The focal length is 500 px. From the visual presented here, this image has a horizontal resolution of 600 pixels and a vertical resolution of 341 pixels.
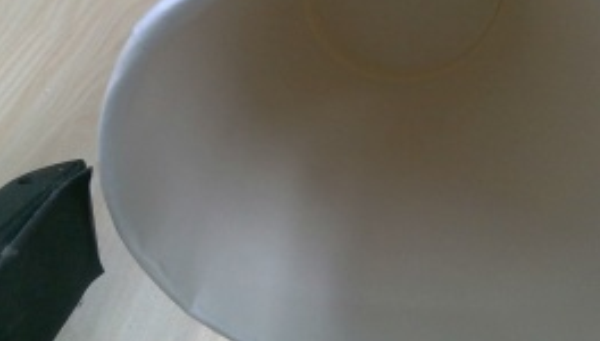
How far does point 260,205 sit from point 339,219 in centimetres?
1.8

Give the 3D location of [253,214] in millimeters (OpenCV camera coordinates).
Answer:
(-10, 9, 102)

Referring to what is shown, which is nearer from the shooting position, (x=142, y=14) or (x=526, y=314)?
(x=526, y=314)

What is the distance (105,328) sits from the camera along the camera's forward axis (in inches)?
8.03

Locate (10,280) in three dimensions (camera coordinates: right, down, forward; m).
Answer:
(-0.039, 0.015, 0.065)

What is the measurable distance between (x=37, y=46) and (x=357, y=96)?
0.239 metres

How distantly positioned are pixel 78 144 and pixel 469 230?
0.699 feet

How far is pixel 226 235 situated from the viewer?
0.096 m

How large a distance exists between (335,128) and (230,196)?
3.6cm

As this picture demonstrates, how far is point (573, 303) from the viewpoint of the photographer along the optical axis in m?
0.079

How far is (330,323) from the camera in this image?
0.095 m

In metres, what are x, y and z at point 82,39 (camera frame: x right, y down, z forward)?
(-0.133, -0.080, 0.293)

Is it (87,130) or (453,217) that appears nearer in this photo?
(453,217)

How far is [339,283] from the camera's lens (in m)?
0.100

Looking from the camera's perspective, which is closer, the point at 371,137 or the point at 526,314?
the point at 526,314

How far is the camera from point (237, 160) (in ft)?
0.336

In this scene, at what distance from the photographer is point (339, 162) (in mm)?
119

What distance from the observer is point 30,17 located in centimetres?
29.8

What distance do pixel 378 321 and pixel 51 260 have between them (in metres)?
0.059

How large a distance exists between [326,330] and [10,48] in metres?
0.276

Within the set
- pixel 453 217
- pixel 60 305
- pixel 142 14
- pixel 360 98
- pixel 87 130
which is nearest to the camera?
pixel 60 305

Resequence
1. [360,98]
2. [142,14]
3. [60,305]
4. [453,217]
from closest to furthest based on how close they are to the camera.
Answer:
[60,305], [453,217], [360,98], [142,14]

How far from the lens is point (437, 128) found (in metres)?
0.118
